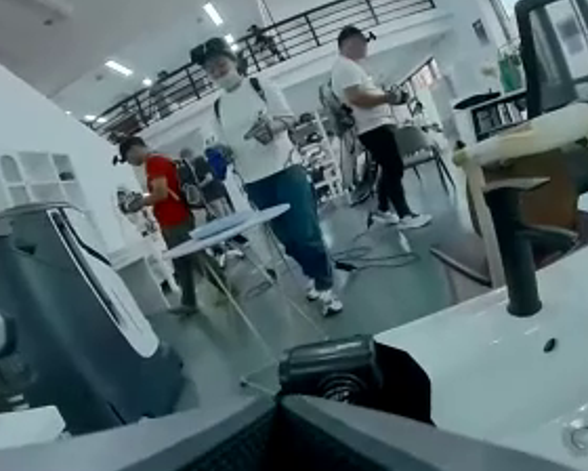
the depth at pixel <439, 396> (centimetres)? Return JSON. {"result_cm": 32.6}
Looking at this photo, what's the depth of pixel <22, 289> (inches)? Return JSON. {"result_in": 32.8}
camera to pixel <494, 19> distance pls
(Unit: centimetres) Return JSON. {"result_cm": 404.4}
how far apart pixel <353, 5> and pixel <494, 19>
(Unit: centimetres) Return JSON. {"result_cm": 246.9}
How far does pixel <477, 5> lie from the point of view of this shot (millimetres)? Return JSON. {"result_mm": 4039}
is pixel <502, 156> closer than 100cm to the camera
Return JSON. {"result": true}
